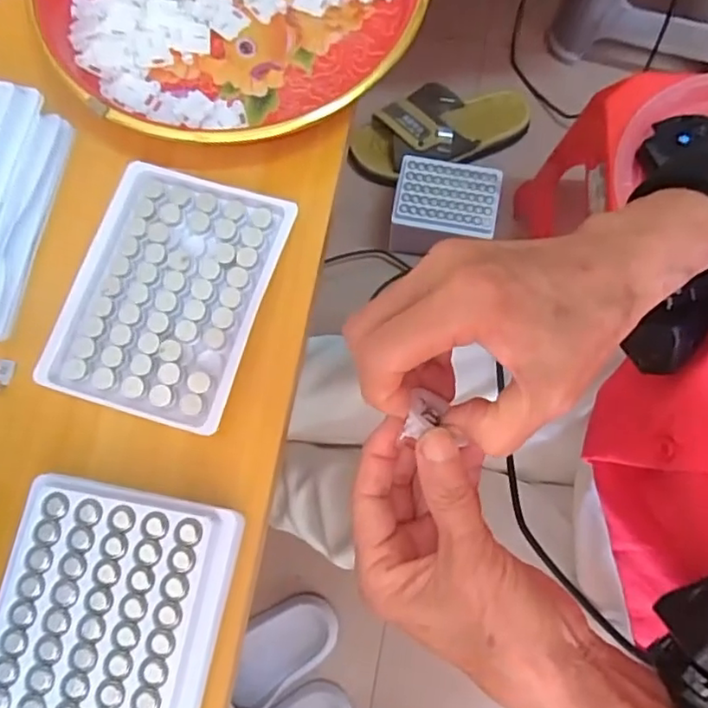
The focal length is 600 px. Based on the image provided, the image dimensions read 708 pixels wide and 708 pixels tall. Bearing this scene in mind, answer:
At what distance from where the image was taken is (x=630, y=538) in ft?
1.036

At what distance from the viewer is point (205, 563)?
263 mm

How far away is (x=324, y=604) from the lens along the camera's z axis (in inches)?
28.46

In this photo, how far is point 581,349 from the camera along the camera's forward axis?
21.9 cm

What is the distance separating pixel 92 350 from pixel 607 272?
244mm

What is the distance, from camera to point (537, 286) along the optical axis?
216mm

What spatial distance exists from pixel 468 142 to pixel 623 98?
27.6cm

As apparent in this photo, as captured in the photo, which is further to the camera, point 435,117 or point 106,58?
point 435,117

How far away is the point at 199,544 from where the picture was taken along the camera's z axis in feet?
0.869

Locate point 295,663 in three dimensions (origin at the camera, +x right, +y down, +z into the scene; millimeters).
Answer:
(-69, 372, 709)

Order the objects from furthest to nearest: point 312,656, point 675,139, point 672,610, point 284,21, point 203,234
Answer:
point 312,656 → point 675,139 → point 284,21 → point 203,234 → point 672,610

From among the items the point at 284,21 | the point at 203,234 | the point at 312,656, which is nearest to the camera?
the point at 203,234

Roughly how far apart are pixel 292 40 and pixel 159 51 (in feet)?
0.251

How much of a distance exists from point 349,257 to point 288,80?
48.1 cm

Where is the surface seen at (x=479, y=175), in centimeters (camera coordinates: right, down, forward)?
(16.2, -22.7, 76.8)

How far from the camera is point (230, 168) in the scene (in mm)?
341

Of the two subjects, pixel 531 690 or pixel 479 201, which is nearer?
pixel 531 690

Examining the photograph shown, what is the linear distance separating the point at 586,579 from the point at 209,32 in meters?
0.394

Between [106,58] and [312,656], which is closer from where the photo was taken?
[106,58]

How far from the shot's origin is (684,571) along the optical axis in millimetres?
288

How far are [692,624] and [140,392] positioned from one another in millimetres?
265

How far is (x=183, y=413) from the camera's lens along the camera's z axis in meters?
0.297

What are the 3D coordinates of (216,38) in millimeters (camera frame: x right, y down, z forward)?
(-79, -183, 358)
